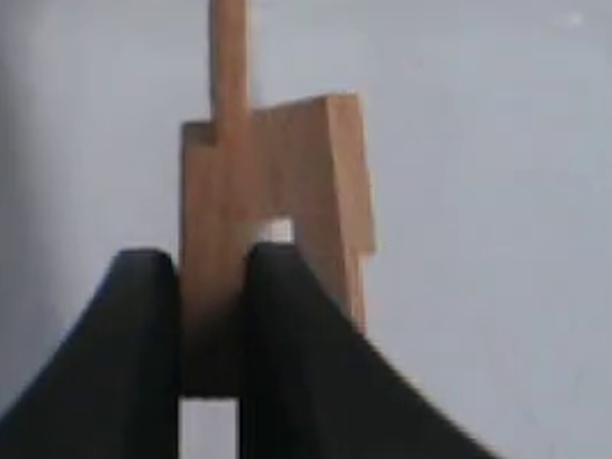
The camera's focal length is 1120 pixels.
Prompt: Which one is more in the foreground, point (53, 313) or point (213, 359)?
Response: point (213, 359)

Prompt: Which one is closer up, point (138, 76) or point (352, 403)?
Response: point (352, 403)

Prompt: Can you tell if point (163, 211) is closer to the camera than point (5, 441)?
Response: No.

Prompt: At what distance from the camera does point (131, 60) appear, in cm? Round it.
Response: 17

Prompt: Distance of point (352, 403) relative to point (138, 76), in cm? Round it.
Response: 10

